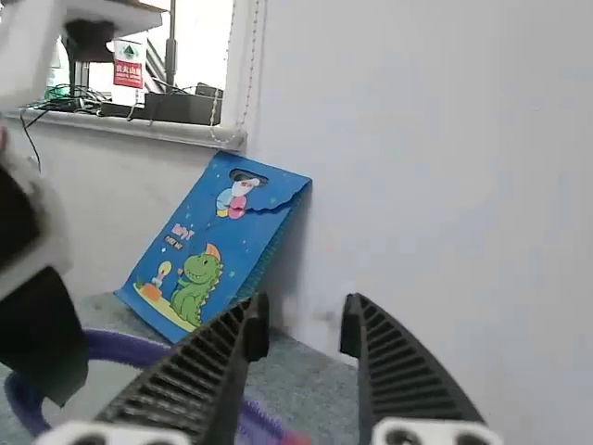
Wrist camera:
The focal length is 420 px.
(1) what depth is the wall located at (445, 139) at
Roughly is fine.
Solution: The camera is 448 millimetres from the wall located at (445, 139).
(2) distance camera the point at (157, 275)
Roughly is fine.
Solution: Maybe 562 millimetres.
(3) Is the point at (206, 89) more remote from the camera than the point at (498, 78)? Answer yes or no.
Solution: yes
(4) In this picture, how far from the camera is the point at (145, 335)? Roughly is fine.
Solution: Around 520 millimetres.
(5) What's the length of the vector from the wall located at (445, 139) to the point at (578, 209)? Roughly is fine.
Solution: Around 143 millimetres.
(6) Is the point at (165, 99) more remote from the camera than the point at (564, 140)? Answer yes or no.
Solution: yes
